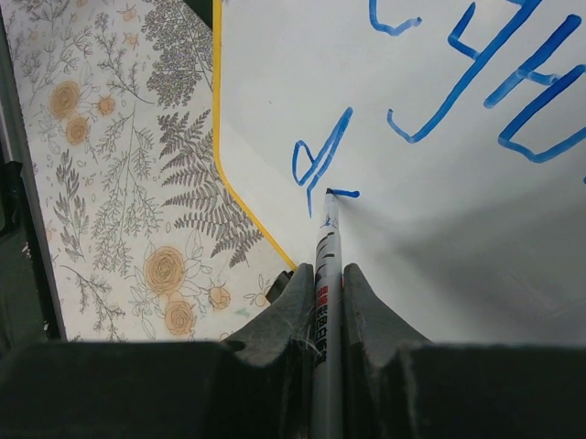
Prompt: What's the distance from my viewpoint to pixel (x=5, y=73) in cm? A rough figure will do. Just the number.
Response: 46

Prompt: Pixel (x=320, y=181) or pixel (x=385, y=315), farther from camera?
Response: pixel (x=320, y=181)

Prompt: Which of these two is further from the camera: pixel (x=413, y=380), pixel (x=189, y=297)?
Response: pixel (x=189, y=297)

Prompt: What's the depth to pixel (x=318, y=112) in cm? A rough figure will do. Just the number.
Response: 17

Prompt: How far is pixel (x=385, y=315) located from pixel (x=413, y=380) in cm? A rough figure will do. Just the number.
Response: 6

Prompt: Give the depth of pixel (x=337, y=302) relative to the camera. (in cm) A rough figure will do. Just the number.
Response: 10

Prompt: Please determine how far apart pixel (x=5, y=73) and pixel (x=318, y=112) are. (in cm) A rough figure will do. Just the number.
Response: 44

